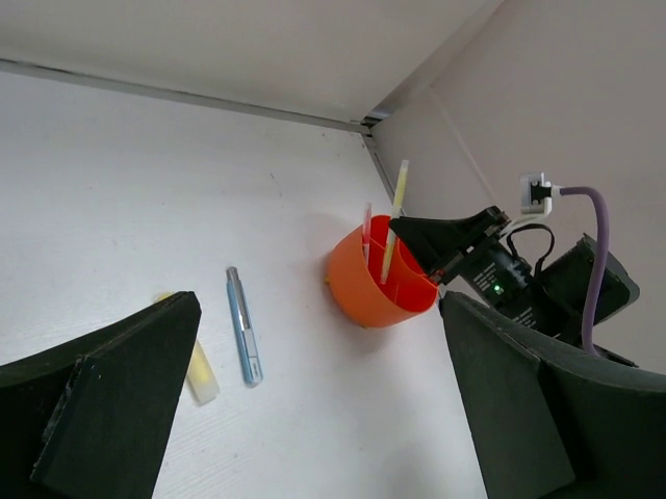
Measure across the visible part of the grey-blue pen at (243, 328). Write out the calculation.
Physical size ≈ 14.4 cm
Endpoints: (232, 266), (254, 385)
Size in pixels = √((254 - 232)² + (385 - 266)²) = 121 px
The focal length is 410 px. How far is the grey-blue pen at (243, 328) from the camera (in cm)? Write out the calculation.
Distance from the camera = focal length · physical size / size in pixels = 410 · 14.4 / 121 = 48.8 cm
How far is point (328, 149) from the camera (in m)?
0.734
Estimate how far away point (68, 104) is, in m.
0.459
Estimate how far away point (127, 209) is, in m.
0.450
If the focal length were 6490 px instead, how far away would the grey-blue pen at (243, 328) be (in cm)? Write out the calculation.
Distance from the camera = focal length · physical size / size in pixels = 6490 · 14.4 / 121 = 772.4 cm
